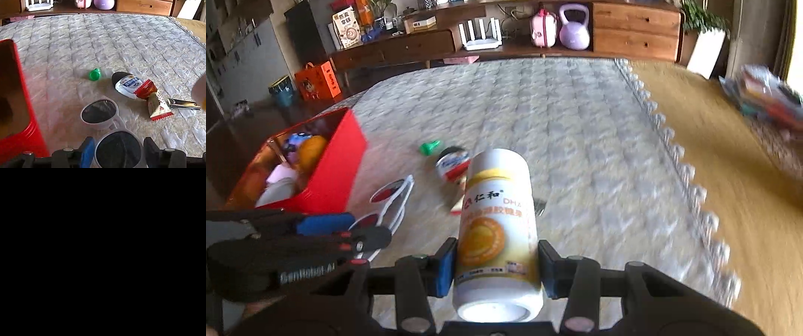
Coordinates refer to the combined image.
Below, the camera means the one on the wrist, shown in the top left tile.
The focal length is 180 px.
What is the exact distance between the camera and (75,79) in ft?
0.92

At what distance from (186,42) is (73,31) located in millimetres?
272

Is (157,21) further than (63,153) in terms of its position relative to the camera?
Yes

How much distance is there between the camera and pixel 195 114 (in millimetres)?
235

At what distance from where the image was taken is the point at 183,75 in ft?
1.01

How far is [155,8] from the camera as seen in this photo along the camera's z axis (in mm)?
1516

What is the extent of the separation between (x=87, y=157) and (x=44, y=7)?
5.552ft

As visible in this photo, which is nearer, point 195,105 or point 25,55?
point 195,105

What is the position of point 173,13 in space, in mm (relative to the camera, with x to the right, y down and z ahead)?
(650, -671, 1568)

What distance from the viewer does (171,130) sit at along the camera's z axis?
0.698 feet

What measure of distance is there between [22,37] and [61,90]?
0.20 meters

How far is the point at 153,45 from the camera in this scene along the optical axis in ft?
1.26

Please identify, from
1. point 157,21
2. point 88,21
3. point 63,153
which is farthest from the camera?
point 157,21

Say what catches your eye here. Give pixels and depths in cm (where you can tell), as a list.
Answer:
- red tin box (5, 129): 20.0 cm
- white sunglasses (113, 129)
- quilted tablecloth (121, 43): 38.0 cm

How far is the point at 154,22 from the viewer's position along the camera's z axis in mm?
494

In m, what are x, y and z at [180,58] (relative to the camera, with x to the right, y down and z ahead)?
(0.155, -0.054, 0.351)

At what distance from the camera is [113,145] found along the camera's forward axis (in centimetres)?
13.9

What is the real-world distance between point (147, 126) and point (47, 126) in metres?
0.12
